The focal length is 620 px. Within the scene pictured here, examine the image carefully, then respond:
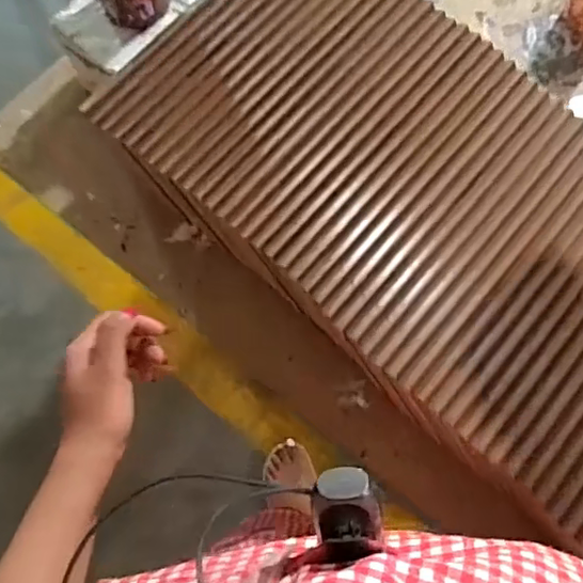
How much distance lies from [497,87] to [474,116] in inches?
1.53

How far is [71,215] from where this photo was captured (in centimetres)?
67.0

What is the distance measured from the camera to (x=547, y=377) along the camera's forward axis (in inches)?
18.69

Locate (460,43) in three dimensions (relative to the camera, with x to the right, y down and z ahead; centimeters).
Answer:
(16.2, -23.8, 58.2)

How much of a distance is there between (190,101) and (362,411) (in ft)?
1.07

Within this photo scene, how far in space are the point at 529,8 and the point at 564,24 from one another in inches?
1.82

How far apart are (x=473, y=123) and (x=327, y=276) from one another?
0.20 metres

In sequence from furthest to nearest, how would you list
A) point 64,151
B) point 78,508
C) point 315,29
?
point 64,151, point 315,29, point 78,508

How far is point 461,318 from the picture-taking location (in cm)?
50.2

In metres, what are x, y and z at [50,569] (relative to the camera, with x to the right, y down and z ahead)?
(-0.154, 0.180, 0.424)

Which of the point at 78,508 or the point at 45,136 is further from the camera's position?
the point at 45,136

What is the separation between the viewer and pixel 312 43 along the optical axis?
601mm

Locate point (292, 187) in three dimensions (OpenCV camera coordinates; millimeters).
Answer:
(1, -92, 554)

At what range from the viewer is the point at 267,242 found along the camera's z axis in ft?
1.74

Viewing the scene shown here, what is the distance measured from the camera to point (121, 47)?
0.62 m

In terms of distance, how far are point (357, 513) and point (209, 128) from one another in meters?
0.42

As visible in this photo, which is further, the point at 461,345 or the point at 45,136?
the point at 45,136

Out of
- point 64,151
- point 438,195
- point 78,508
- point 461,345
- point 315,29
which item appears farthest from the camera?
point 64,151

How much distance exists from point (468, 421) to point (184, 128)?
1.162ft

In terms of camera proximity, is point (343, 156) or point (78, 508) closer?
point (78, 508)

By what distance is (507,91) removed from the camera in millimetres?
563

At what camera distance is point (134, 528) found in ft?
5.36

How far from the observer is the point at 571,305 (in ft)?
1.60
